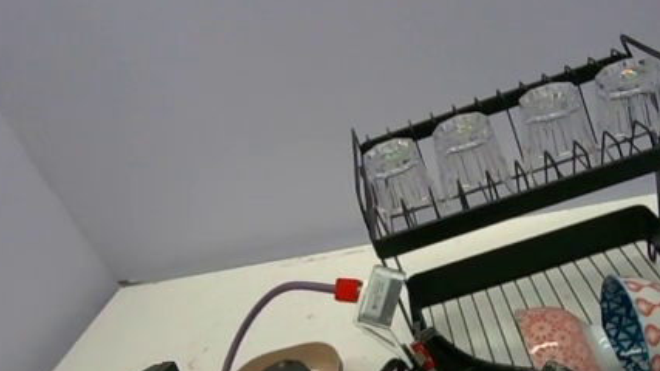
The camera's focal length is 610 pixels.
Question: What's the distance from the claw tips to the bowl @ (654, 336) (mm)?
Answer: Looks like 395 mm.

